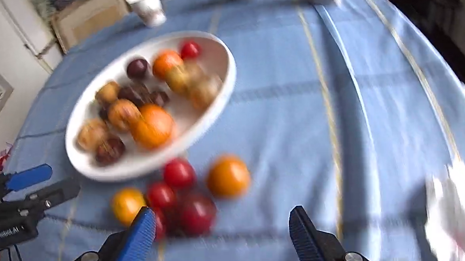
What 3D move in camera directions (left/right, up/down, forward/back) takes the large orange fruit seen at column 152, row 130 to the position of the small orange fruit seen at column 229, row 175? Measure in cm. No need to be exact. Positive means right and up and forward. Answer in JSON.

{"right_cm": 8, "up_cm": -4, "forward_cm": -4}

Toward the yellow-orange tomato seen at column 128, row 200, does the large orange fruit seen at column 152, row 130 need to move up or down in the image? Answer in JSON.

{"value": "down"}

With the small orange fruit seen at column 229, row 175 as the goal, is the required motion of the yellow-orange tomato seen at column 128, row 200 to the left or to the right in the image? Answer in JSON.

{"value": "right"}

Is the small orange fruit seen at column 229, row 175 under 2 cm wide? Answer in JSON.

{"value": false}

